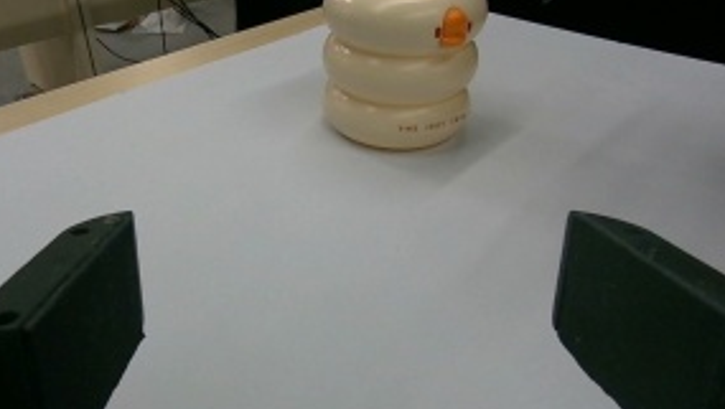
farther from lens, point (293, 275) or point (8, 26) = point (8, 26)
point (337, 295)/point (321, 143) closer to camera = point (337, 295)
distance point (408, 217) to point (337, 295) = 7.6cm
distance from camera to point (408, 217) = 31.8cm
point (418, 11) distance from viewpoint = 31.9cm
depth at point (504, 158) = 38.0cm
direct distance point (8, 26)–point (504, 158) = 154.3cm
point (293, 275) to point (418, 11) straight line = 16.6cm
